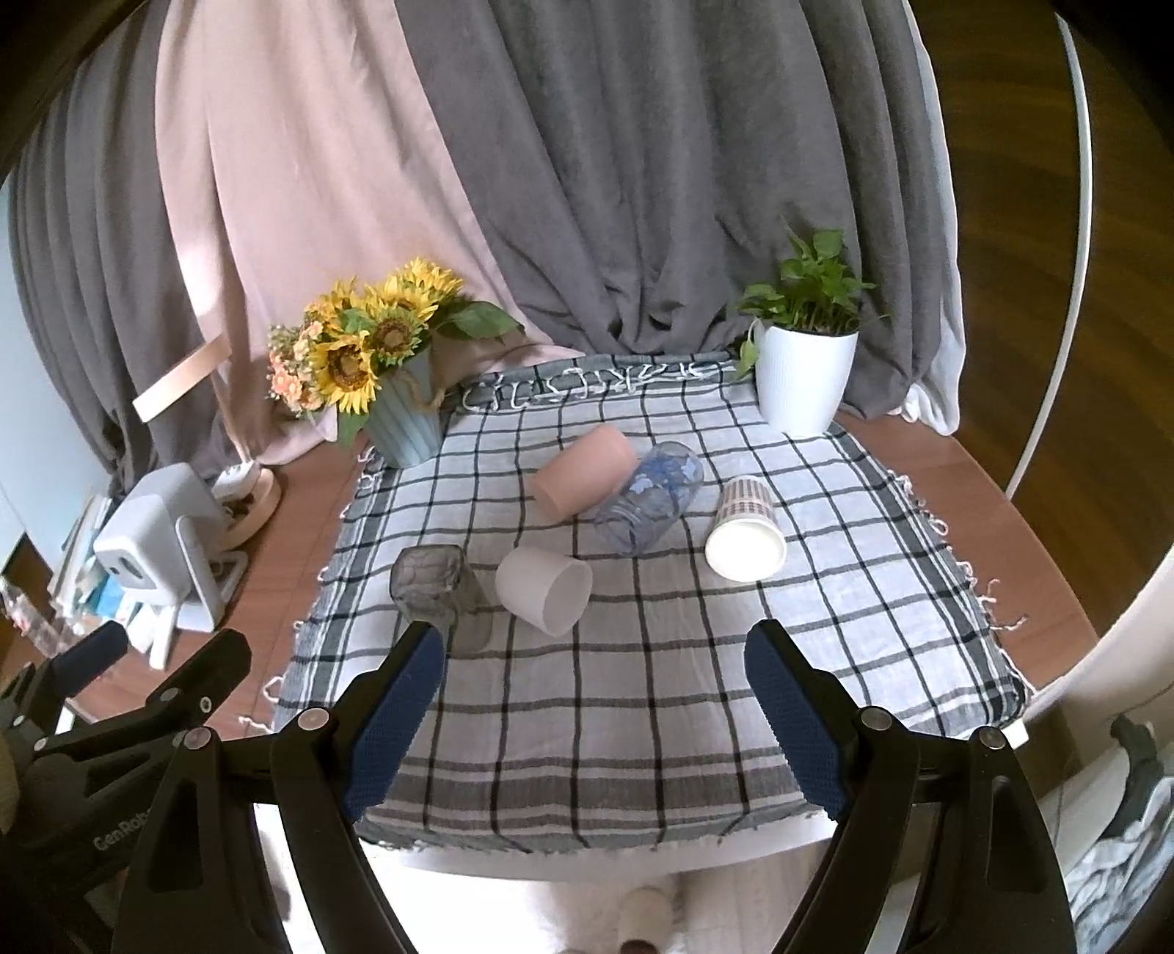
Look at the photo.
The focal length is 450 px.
Select the object that is smaller in real life: the frosted white cup at (544,588) or the white plant pot at (800,372).
[a] the white plant pot [b] the frosted white cup
Answer: [b]
what sideways direction should the white plant pot at (800,372) move in to be centred in the image horizontally?
[a] left [b] right
Answer: [a]
Across the image, toward the white plant pot at (800,372), which way does the frosted white cup at (544,588) need to go? Left or right?
[a] left [b] right
Answer: [b]
compared to the white plant pot at (800,372), is the checked cloth at (625,730) closer to or farther from the camera?
[a] closer [b] farther
Answer: [a]
choose one, left or right: which side of the white plant pot at (800,372) is the pink cup at (596,465) on in the picture?
[a] right [b] left
Answer: [b]
Tell me whether the checked cloth at (625,730) has to head closer to the camera or farther from the camera to reach the pink cup at (596,465).
[a] farther [b] closer
Answer: [a]
What is the camera-frame offset (left/right, up/down, forward/back) of the checked cloth at (625,730) relative to the frosted white cup at (544,588)?
[a] left by 0.063 meters, up by 0.106 meters, back by 0.035 meters [b] left by 0.063 meters, down by 0.106 meters, back by 0.035 meters [c] right by 0.063 meters, up by 0.106 meters, back by 0.035 meters [d] right by 0.063 meters, down by 0.106 meters, back by 0.035 meters
Answer: [d]
As seen in the frame, should the pink cup at (596,465) be carried up or down to reach the checked cloth at (625,730)?
[a] down [b] up
Answer: [a]
